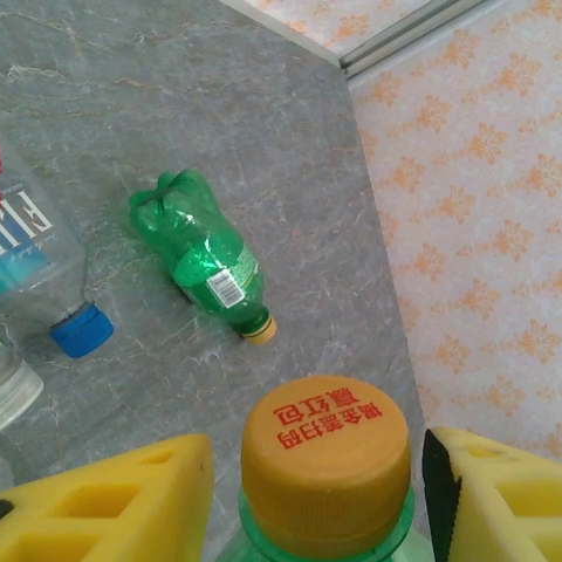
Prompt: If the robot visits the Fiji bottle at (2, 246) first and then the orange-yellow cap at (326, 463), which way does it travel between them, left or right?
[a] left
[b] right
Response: b

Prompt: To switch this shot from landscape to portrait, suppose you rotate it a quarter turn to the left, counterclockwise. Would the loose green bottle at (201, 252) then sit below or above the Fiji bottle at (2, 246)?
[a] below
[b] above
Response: b

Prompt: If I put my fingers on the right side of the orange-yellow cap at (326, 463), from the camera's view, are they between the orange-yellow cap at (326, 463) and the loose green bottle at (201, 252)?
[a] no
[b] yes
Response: a

